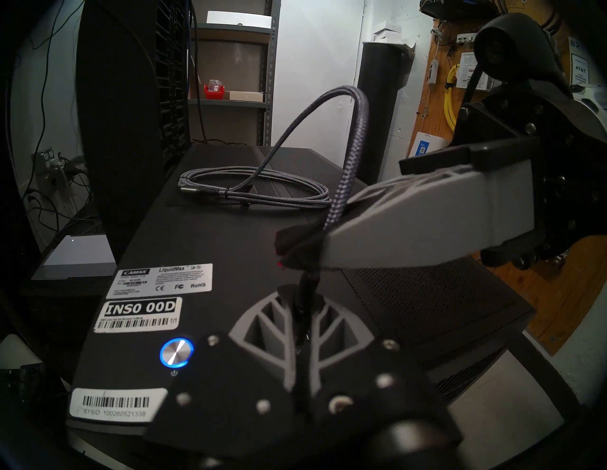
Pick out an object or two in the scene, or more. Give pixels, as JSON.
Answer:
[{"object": "free strand", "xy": [348, 171]}]

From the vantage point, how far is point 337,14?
51.41 inches

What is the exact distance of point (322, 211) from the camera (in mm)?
289

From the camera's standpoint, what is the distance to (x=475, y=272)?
202 millimetres

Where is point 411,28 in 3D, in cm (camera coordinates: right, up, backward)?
(69.9, 130.7, -121.0)

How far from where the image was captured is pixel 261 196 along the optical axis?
267 millimetres

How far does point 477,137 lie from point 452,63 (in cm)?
136.8

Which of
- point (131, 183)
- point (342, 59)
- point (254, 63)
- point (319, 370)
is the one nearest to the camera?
point (319, 370)

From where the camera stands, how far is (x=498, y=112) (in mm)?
85

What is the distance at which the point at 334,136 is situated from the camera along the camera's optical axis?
5.660 feet

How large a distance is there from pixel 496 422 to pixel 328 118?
1.909 m

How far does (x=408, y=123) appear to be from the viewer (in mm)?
1393

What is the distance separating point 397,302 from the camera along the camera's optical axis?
16.1 cm

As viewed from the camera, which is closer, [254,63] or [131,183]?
[131,183]

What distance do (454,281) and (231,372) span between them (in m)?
0.197

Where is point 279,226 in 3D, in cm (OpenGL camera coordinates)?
(-2.4, 0.7, -24.2)

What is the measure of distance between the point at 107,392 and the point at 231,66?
1.695m

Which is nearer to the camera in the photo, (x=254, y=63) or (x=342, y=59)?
(x=254, y=63)
